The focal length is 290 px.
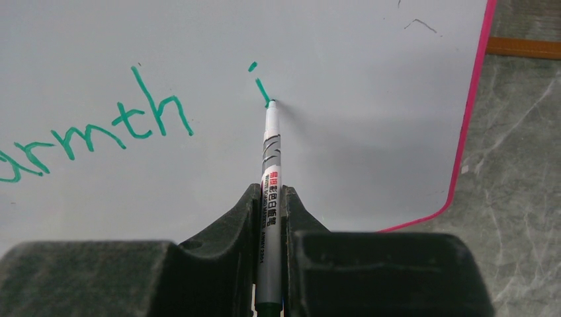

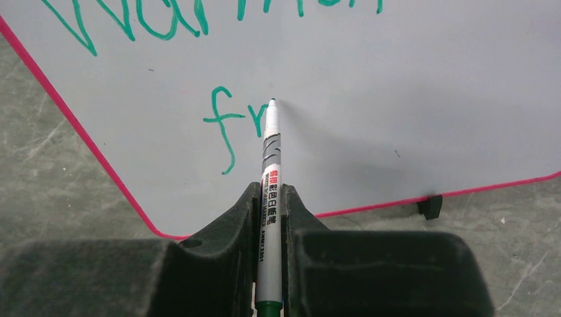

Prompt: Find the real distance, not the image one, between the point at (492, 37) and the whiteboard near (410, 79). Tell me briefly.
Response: I'd say 6 cm.

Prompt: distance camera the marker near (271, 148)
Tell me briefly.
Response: Its depth is about 15 cm.

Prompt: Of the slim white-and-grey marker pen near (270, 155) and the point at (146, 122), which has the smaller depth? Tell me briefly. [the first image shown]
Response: Should be the slim white-and-grey marker pen near (270, 155).

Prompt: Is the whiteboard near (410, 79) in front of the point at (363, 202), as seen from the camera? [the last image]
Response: Yes

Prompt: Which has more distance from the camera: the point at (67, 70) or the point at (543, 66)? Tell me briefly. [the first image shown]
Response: The point at (543, 66) is deeper.

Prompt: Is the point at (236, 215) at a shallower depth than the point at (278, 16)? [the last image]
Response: Yes

